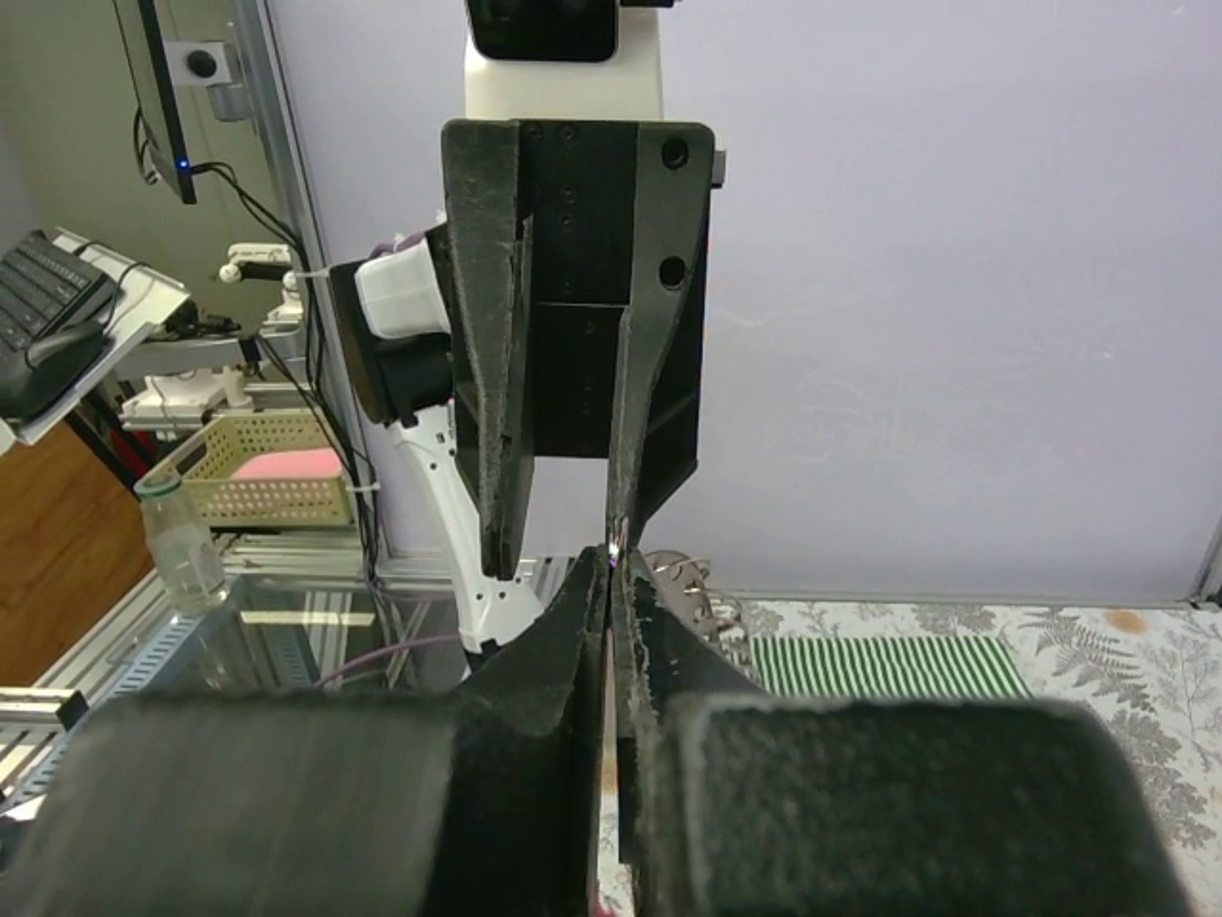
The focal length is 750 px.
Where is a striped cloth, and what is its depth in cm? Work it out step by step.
Location: (795, 667)
Endpoints: (755, 667), (1014, 667)
Apparent size = 1014 - 755 = 259 px
True size ≈ 26.0 cm
Distance = focal length * true size / apparent size = 750 * 26.0 / 259 = 75.3 cm
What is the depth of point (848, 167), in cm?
70.4
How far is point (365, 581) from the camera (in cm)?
92.8
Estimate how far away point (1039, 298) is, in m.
0.743
